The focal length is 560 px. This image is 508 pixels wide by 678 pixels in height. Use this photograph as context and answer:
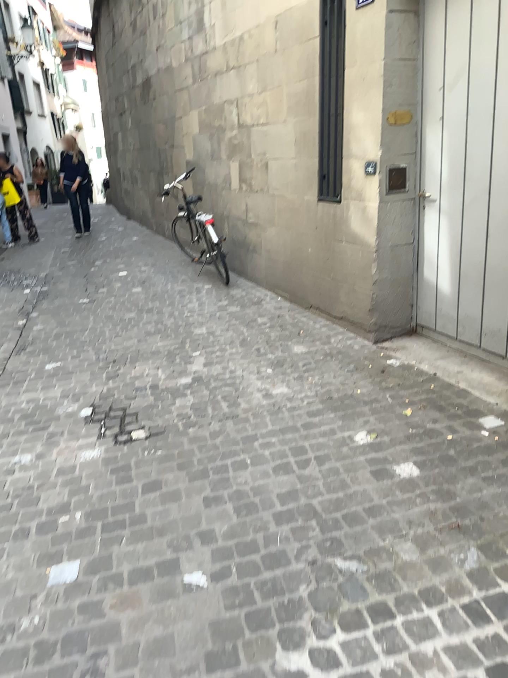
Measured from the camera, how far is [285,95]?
4.63 meters

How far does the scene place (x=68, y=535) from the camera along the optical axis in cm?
232

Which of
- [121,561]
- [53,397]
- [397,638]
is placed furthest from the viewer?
[53,397]

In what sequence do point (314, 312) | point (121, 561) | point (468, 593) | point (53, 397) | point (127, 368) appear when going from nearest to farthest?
point (468, 593) → point (121, 561) → point (53, 397) → point (127, 368) → point (314, 312)

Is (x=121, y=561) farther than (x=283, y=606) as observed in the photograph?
Yes

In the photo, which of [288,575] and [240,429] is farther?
[240,429]

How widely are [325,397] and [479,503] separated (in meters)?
1.19

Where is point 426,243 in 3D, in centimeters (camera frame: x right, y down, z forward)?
(119, -60, 386)

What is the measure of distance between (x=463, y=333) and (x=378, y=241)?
83 centimetres

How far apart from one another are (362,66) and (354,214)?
3.15ft

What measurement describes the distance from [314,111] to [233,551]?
11.1ft

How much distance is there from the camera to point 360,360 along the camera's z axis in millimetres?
3787

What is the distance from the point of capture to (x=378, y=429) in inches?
114

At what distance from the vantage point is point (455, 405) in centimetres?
305

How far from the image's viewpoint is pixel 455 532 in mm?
2109

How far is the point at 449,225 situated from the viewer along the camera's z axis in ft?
11.7

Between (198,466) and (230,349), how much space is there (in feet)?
5.11

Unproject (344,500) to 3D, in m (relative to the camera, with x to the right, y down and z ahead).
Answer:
(0.38, 0.71, 2.35)

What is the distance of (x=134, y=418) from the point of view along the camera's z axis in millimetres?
3254

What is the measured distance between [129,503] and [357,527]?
3.26ft

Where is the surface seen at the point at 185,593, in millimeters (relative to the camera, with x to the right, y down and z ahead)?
(-235, 909, 1955)

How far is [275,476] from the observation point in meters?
2.56

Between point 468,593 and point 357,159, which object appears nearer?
point 468,593
